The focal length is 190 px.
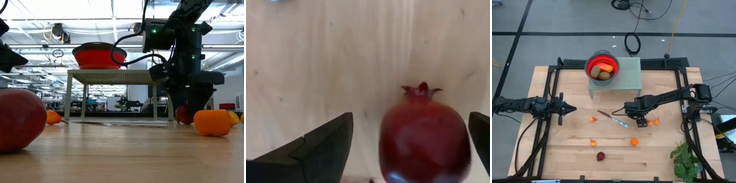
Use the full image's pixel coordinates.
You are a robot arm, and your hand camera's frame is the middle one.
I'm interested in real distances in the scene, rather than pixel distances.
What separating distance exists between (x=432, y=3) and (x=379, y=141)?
0.076m

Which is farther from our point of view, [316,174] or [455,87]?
[455,87]

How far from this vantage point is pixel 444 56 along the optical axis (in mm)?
105

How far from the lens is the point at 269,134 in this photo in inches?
4.89

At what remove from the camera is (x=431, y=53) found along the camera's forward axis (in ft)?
0.343

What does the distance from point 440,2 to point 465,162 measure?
0.081 metres

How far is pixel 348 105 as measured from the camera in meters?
0.116

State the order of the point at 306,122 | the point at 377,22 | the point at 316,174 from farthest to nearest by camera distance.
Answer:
the point at 306,122 > the point at 377,22 > the point at 316,174

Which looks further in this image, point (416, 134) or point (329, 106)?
point (329, 106)

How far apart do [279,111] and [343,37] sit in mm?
57

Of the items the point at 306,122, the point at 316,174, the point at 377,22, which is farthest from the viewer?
the point at 306,122

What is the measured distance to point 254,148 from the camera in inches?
5.01

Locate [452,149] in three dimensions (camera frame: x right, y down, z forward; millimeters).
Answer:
(37, 26, 81)

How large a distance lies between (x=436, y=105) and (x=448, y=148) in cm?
2.2

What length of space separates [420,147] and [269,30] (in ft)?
0.310

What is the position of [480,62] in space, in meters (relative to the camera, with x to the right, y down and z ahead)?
(0.066, -0.017, 0.105)

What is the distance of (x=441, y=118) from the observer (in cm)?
8.6

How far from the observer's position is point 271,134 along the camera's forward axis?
0.124 m

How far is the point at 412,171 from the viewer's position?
81 millimetres

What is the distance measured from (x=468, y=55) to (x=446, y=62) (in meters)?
0.014

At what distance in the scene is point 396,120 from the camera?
93 mm

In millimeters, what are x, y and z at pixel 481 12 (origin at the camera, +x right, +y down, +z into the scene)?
(62, -43, 96)
